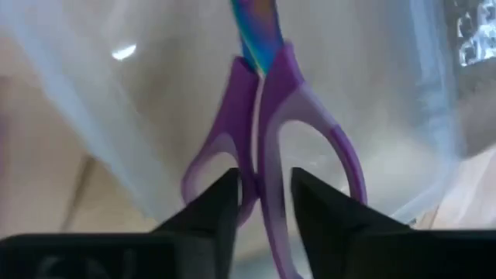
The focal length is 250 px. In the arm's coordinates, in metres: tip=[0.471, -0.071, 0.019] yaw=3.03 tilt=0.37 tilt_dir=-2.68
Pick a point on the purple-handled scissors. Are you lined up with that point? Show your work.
Purple-handled scissors: at (263, 147)
Where the gripper would land: (272, 183)
Offset right in the image ~ -0.005 m
Offset up in the image ~ 0.017 m
Image right, in the arm's axes = (cos(yaw), sin(yaw)) = (cos(3.03), sin(3.03)) = (-0.994, 0.111)
Image up, in the arm's axes = (-sin(yaw), cos(yaw)) = (-0.111, -0.994)
Move = offset right * image right + offset up * image up = -0.005 * (-0.994, 0.111) + 0.017 * (-0.111, -0.994) = (0.003, -0.017) m
Goal = tip + move = (0.471, -0.071) + (0.003, -0.017) = (0.474, -0.088) m
Length of the move = sqrt(0.003**2 + (-0.017)**2) = 0.017 m
Lined up (within 0.02 m)? 0.017 < 0.02, so yes
